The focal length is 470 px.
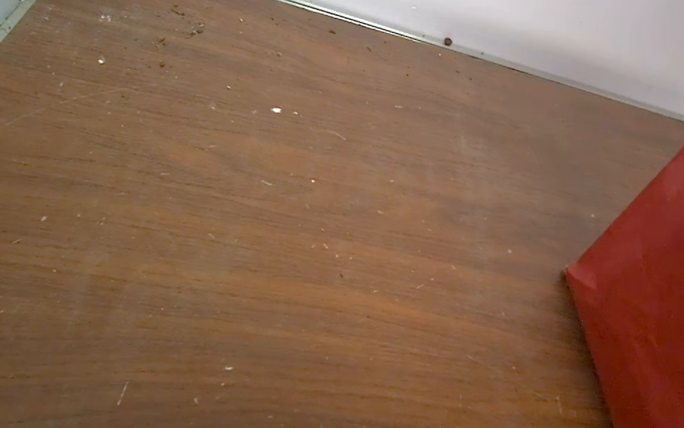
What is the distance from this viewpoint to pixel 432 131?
34.9cm

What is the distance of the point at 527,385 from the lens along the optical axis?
9.00 inches

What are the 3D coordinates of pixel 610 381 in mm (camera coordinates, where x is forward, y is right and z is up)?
(223, 140, -81)

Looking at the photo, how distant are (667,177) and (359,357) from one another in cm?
17.1

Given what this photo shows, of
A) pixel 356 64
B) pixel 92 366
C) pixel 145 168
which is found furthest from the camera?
pixel 356 64

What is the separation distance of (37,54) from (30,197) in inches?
4.45

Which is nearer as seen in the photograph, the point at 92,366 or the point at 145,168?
the point at 92,366

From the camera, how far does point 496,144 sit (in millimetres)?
355

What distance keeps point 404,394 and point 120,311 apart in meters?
0.13

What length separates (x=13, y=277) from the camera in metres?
0.22

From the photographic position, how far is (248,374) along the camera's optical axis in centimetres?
21.0

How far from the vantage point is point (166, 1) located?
0.38 meters

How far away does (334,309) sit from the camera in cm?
23.8

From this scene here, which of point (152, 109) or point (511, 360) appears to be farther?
point (152, 109)

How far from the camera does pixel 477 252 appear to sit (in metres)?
0.28

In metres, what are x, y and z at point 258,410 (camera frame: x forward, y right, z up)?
(0.201, -0.034, -0.078)

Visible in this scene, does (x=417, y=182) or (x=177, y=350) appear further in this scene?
(x=417, y=182)

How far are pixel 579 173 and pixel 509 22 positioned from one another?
0.18 m

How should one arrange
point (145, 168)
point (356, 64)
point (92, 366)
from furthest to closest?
point (356, 64), point (145, 168), point (92, 366)

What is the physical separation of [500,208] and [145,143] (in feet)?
0.73

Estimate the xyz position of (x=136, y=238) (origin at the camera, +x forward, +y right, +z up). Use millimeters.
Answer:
(245, -100, -12)

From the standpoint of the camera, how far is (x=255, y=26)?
38.8 centimetres

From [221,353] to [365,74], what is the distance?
24.1 centimetres
